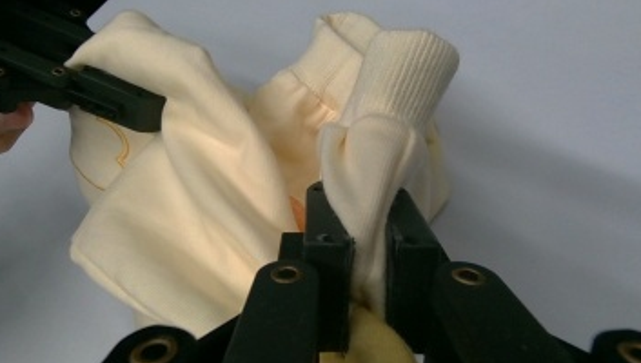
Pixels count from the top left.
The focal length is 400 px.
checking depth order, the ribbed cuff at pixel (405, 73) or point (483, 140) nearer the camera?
The ribbed cuff at pixel (405, 73).
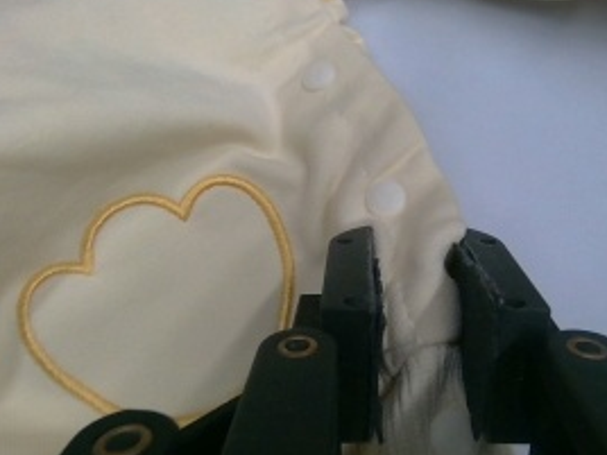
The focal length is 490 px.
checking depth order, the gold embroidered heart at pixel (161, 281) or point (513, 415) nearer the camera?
Point (513, 415).
